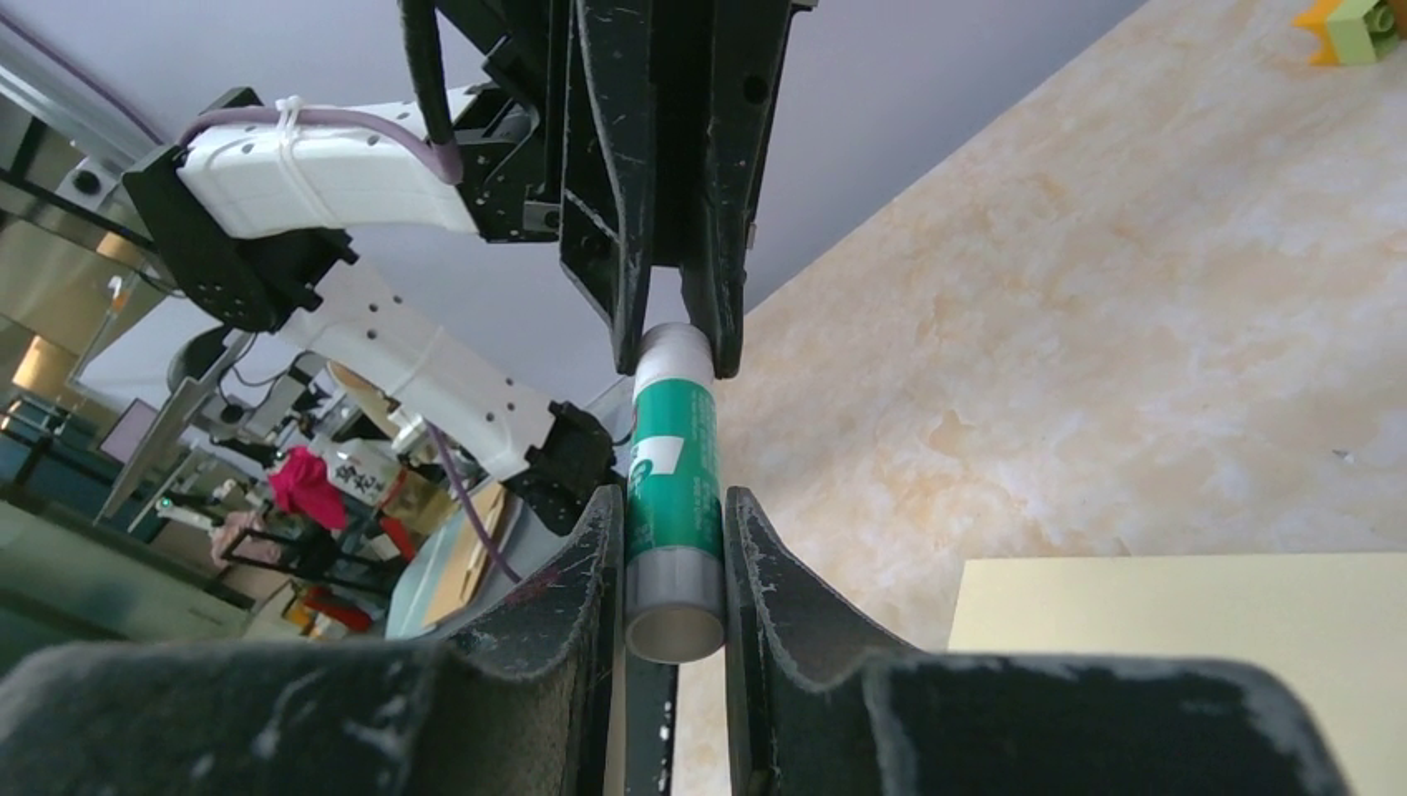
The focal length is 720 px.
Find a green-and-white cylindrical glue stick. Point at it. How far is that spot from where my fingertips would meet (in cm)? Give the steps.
Where the fingertips would meet: pixel (684, 502), depth ≈ 14.9 cm
Green-and-white cylindrical glue stick: pixel (676, 614), depth ≈ 11.9 cm
Forward = object depth − fingertip depth = 11.9 − 14.9 = -3.0 cm
Right of the fingertips ≈ -0.1 cm
Down from the fingertips ≈ 1.5 cm
Straight-line distance = √(forward² + right² + down²) = √((-3.0)² + (-0.1)² + 1.5²) = 3.4 cm
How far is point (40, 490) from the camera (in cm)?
400.3
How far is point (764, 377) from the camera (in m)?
0.683
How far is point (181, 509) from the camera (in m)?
3.066
